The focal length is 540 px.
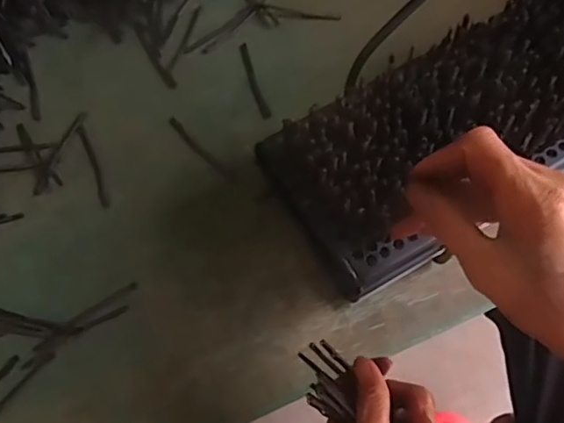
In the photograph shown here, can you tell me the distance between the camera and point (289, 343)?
1.505 ft

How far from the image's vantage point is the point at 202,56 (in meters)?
0.582

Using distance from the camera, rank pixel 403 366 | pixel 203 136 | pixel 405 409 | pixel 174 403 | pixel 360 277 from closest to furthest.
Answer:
pixel 405 409 < pixel 360 277 < pixel 174 403 < pixel 203 136 < pixel 403 366

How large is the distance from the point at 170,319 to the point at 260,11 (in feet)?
1.134

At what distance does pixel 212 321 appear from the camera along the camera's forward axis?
470 mm

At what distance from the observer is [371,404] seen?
1.115ft

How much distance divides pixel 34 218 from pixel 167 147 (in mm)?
143

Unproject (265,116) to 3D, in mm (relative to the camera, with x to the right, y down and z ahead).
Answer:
(-17, -97, 549)

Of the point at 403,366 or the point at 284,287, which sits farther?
the point at 403,366

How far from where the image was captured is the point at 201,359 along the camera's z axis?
0.457 meters

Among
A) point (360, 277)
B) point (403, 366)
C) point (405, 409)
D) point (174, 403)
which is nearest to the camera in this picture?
point (405, 409)

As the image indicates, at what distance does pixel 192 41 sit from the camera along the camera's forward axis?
0.588 m

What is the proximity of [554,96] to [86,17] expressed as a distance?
0.479 m

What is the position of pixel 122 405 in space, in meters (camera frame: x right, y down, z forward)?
(-0.132, 0.160, 0.444)

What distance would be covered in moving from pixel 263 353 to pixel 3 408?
223mm

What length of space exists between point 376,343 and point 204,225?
186 mm

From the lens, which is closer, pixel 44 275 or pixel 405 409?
pixel 405 409

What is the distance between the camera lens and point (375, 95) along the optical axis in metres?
0.413

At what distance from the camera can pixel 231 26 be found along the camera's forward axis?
0.592 metres

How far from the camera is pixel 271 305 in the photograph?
0.471m

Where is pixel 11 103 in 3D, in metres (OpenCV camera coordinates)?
(-0.283, -0.114, 0.555)

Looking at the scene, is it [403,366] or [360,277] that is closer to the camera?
[360,277]

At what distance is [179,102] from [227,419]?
1.030 ft
